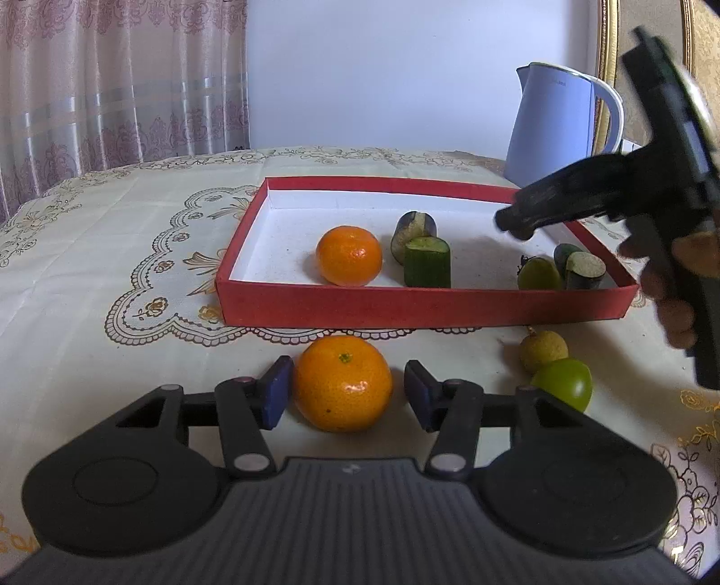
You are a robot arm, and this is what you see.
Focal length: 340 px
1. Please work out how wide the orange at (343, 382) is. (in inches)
1.6 inches
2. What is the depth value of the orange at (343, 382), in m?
0.128 meters
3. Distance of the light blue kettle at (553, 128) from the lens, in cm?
43.2 centimeters
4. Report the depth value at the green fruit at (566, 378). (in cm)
13.3 centimeters
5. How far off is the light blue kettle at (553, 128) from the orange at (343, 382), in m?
0.538 meters
